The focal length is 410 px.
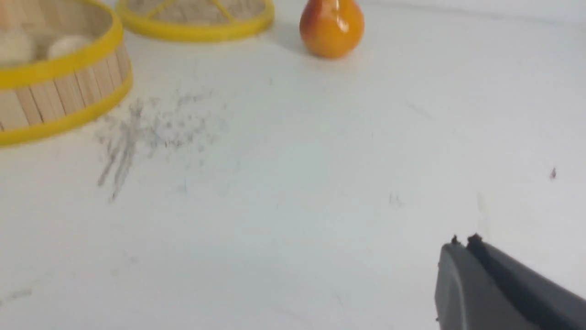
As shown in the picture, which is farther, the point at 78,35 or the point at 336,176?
the point at 78,35

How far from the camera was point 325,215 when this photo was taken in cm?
30.2

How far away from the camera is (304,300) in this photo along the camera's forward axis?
24.5 centimetres

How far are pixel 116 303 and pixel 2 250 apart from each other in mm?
90

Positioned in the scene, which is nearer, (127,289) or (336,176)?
(127,289)

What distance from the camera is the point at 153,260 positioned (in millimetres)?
261

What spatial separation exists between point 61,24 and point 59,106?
0.178m

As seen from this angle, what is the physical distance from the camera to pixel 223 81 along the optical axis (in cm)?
45.7

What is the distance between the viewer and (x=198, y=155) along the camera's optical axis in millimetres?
349

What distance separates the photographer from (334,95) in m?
0.449

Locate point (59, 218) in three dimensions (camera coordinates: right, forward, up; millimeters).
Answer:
(-165, 284, -31)

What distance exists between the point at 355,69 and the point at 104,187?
31.5 centimetres

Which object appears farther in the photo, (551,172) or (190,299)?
(551,172)

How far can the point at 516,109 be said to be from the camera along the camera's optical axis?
44.7 cm

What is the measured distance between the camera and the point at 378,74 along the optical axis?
1.617 ft

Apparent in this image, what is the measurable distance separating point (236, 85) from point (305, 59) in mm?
110

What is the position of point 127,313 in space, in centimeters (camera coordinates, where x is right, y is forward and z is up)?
(-9.6, 23.1, -7.8)
